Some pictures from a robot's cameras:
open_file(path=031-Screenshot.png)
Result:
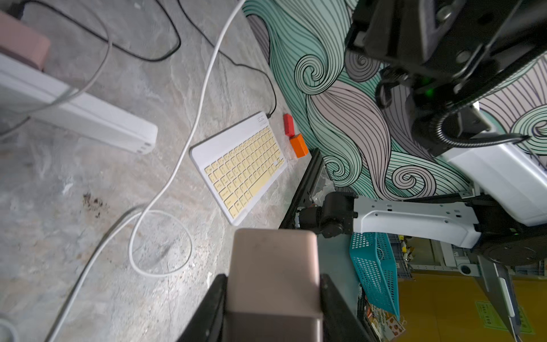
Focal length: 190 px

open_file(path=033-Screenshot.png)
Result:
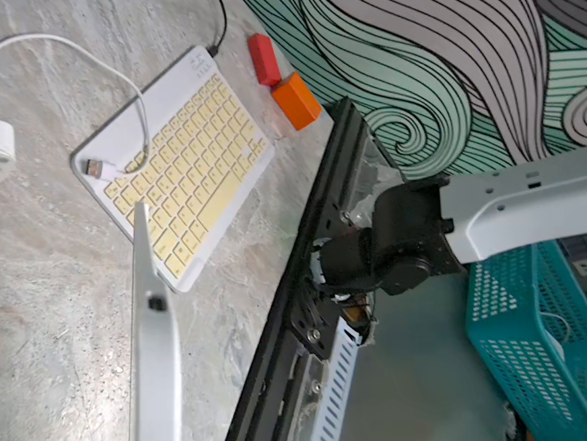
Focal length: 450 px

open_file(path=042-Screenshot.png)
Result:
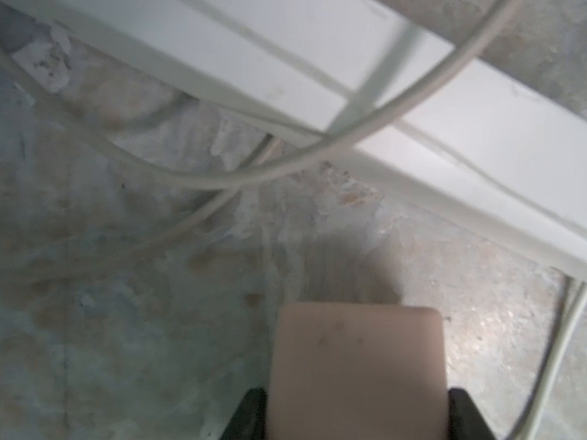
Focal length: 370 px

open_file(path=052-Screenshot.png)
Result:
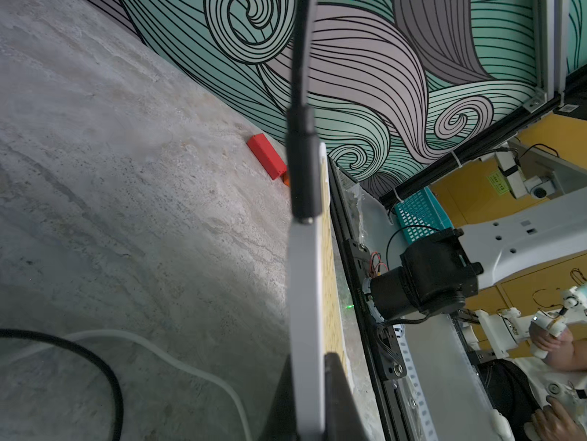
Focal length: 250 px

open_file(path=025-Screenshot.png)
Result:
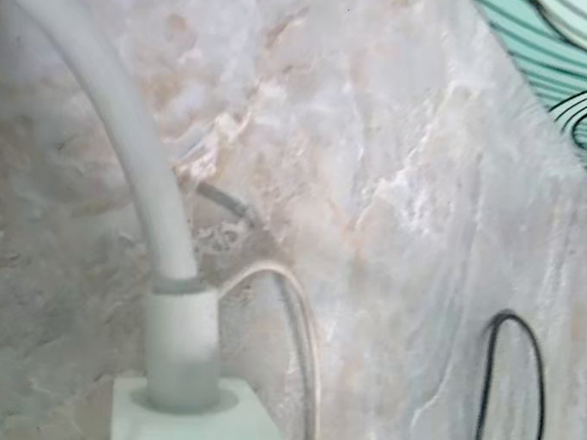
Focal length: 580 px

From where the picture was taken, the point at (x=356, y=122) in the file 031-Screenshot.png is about 62cm away.
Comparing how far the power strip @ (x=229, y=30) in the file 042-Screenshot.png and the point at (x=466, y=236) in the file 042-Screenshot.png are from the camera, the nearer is the power strip @ (x=229, y=30) in the file 042-Screenshot.png.
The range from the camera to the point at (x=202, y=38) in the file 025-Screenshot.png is 19cm.
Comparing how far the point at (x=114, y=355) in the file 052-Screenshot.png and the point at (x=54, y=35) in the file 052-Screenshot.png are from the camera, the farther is the point at (x=54, y=35) in the file 052-Screenshot.png.
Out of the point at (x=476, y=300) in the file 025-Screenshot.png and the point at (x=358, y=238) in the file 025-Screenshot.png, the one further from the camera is the point at (x=476, y=300) in the file 025-Screenshot.png.
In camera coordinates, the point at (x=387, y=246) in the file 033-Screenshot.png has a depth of 49cm.
